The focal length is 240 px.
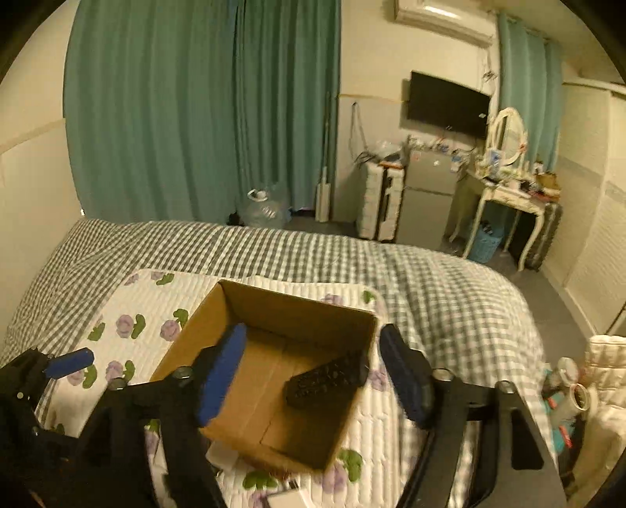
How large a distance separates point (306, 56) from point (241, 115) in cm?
78.9

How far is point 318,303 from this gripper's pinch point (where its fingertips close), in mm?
146

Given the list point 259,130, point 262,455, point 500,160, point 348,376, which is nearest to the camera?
point 262,455

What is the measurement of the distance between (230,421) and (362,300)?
0.29 m

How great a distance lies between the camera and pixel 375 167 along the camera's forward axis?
150.2 cm

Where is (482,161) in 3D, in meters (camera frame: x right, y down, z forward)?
(1.347, -0.801, 1.440)

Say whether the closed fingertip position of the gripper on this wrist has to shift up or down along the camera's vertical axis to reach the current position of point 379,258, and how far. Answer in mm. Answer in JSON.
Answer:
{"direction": "up", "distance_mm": 46}

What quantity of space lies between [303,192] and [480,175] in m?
1.57

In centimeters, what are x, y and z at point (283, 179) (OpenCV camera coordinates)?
(-26.6, -76.5, 212.6)

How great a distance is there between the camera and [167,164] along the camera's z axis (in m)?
1.16

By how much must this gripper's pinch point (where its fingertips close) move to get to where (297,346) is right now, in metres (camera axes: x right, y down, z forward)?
(-0.023, 0.090, 0.221)

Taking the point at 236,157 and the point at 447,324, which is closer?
the point at 447,324

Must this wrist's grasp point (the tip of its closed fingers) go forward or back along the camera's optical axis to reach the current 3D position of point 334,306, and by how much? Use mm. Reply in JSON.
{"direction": "forward", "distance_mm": 140}

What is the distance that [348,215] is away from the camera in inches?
86.30

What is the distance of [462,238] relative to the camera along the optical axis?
1900 mm

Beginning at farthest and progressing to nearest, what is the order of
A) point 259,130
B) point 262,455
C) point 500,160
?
1. point 259,130
2. point 500,160
3. point 262,455

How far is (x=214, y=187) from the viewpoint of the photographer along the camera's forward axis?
1.76 meters

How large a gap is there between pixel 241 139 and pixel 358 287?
2022 millimetres

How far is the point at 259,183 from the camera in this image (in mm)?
2181

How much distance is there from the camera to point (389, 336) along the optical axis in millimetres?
110

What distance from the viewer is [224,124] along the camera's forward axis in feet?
5.59

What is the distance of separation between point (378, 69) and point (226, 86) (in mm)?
1272

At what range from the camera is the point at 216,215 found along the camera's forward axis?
1859 millimetres

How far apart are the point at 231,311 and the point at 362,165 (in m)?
1.63

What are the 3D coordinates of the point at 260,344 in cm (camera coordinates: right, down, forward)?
(-8.0, 12.8, 35.6)

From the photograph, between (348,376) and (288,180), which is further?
(288,180)

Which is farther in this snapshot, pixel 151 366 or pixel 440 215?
pixel 440 215
